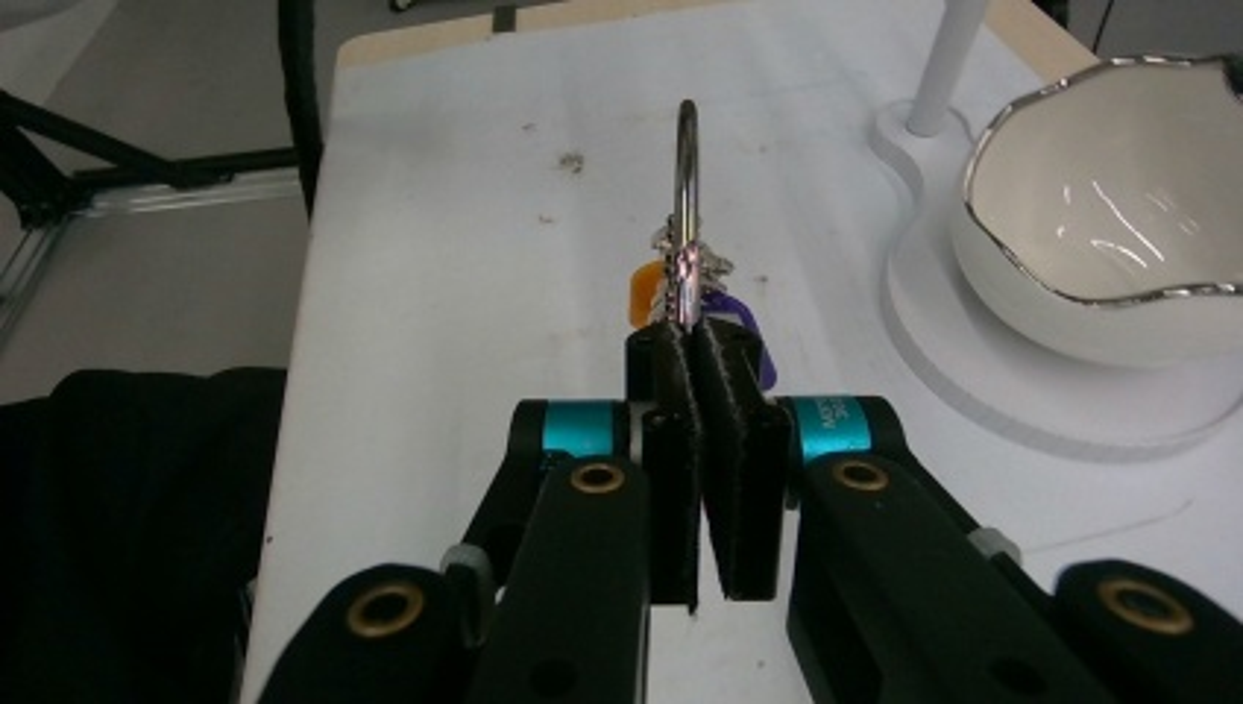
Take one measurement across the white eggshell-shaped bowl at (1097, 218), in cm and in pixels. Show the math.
Real span: about 13.2 cm
Edges: (1096, 65), (1096, 362)
Span in the image = 362 - 65 = 297 px
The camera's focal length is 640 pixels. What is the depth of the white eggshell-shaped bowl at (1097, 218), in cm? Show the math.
Distance = focal length * real span / span in the image = 640 * 13.2 / 297 = 28.4 cm
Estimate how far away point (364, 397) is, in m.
0.327
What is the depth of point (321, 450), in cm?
31.0
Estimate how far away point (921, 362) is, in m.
0.302
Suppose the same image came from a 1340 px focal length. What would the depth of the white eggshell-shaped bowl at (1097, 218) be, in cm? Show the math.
Distance = focal length * real span / span in the image = 1340 * 13.2 / 297 = 59.6 cm
